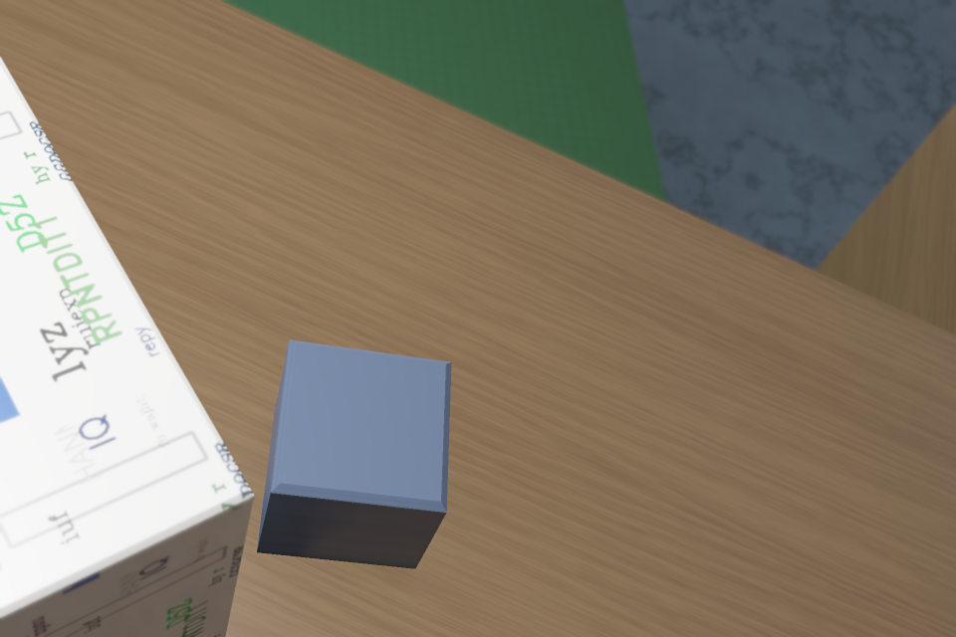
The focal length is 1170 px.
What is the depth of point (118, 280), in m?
0.15
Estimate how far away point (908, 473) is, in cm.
26.6
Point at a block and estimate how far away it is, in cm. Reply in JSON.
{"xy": [357, 456], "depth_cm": 20.2}
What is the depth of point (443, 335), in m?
0.26
